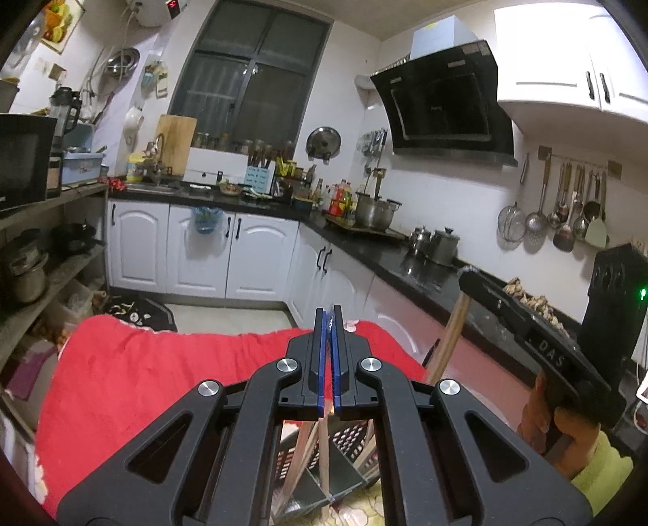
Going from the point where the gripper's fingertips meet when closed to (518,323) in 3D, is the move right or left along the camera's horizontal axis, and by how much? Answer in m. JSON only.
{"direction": "right", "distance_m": 0.120}

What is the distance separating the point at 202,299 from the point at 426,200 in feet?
5.12

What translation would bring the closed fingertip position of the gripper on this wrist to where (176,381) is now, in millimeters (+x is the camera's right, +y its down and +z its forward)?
(-260, 186, 215)

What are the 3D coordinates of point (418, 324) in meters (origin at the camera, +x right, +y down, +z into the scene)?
(0.274, 0.194, 0.671)

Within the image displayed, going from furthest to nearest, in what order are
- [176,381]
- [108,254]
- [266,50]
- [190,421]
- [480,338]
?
[266,50], [108,254], [480,338], [176,381], [190,421]

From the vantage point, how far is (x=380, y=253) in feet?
3.26

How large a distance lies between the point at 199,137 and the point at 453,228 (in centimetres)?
190.7

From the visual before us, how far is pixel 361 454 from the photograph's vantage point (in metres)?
0.24

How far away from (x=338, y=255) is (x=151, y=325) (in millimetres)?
1134

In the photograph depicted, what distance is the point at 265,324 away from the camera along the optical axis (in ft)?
5.12

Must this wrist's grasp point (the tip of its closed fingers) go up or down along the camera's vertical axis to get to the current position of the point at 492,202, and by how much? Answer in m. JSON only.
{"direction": "up", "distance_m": 0.299}

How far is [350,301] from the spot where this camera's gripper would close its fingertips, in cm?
90.0

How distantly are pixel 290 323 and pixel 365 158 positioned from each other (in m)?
1.43

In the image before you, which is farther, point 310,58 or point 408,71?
point 310,58

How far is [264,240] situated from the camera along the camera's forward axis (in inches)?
60.30

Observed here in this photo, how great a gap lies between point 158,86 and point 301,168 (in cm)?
144.1

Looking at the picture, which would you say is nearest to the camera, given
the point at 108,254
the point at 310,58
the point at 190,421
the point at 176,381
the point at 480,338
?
the point at 190,421

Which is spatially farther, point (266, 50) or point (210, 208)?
point (266, 50)

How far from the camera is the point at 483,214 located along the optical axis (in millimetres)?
1019

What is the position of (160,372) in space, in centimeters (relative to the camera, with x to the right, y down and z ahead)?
(-29.8, 21.0, 34.6)

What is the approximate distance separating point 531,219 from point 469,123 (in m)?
0.54

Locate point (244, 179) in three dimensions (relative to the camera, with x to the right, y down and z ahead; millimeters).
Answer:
(-623, -617, 1838)

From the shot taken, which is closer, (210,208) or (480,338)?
(480,338)

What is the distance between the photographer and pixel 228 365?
0.43 meters

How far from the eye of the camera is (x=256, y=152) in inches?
72.76

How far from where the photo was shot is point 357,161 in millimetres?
2054

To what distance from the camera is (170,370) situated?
363 mm
